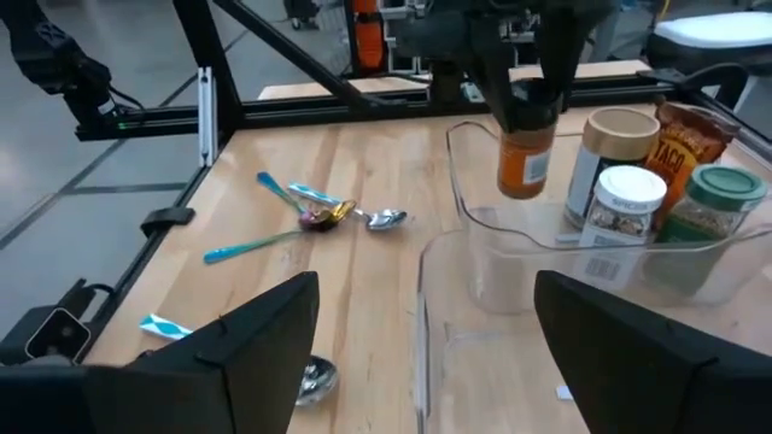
Query: To close the sideways distance to the spice jar seen at (725, 191), should the arm shift right or left as seen by the wrist camera?
A: right
B: left
Result: A
Query: Seen from the wrist camera, if the arm fetches the seasoning jar seen at (620, 128) and brings it back to the gripper's starting point, is the trip out a move to the left?
A: yes
B: no
Result: B
